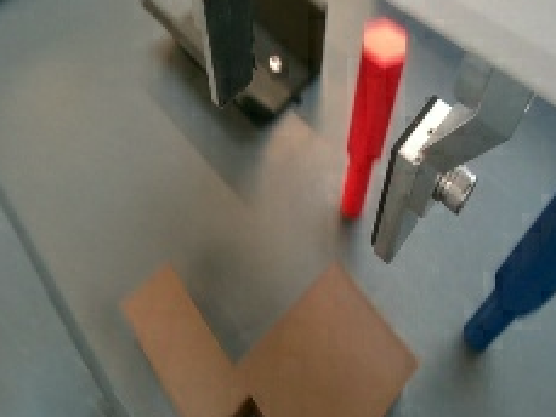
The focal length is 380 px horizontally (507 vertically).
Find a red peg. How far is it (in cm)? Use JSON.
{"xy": [384, 44], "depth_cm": 17.5}
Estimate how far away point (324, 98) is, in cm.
30.4
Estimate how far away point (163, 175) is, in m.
0.272
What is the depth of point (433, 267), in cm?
24.2
